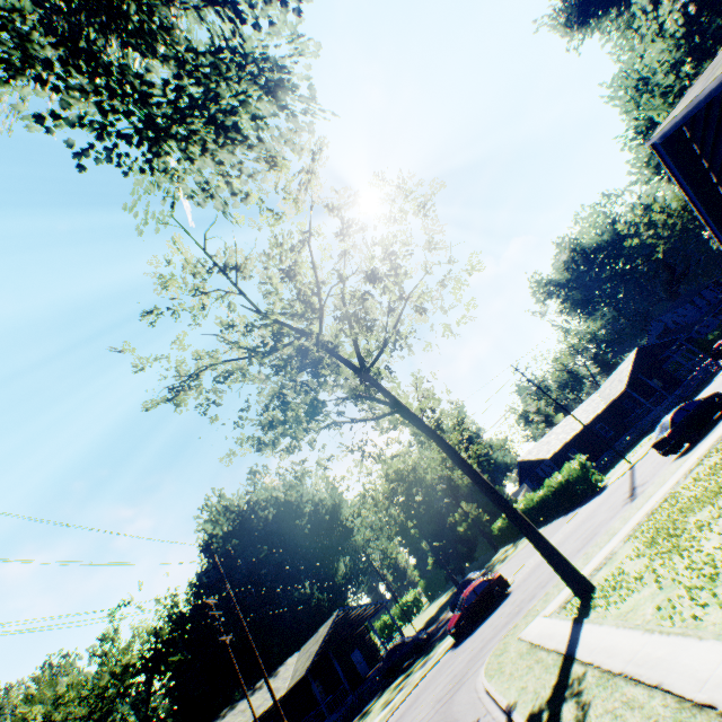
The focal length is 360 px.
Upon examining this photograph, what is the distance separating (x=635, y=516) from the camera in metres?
15.6

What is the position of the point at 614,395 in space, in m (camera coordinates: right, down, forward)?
(28.65, 3.89, 40.84)

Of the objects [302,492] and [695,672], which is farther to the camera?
[302,492]

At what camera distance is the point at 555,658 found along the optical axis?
10031 mm

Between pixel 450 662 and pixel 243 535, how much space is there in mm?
41096

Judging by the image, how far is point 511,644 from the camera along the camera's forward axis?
13812 millimetres

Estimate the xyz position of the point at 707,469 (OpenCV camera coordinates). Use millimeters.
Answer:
(13386, 4201, 13930)

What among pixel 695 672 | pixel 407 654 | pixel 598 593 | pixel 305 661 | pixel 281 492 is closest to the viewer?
pixel 695 672

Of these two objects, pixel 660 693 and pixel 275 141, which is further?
pixel 275 141

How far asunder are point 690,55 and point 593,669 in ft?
69.9

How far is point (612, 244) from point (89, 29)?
83.6m

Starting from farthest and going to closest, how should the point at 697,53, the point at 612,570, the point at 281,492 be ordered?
the point at 281,492 > the point at 697,53 > the point at 612,570

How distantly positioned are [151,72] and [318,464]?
18251mm

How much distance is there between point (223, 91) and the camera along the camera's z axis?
17.2m

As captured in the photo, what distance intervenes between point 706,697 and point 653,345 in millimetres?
46822

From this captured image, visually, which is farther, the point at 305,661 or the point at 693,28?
the point at 305,661

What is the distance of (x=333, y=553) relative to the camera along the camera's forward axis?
197 feet

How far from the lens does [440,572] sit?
258ft

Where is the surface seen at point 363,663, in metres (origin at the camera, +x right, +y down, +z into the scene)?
(0.29, 30.70, 36.59)

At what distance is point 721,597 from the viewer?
7094 mm

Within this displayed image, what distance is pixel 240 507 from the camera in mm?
53031

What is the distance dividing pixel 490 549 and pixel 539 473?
105ft

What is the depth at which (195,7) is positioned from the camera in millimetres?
13492
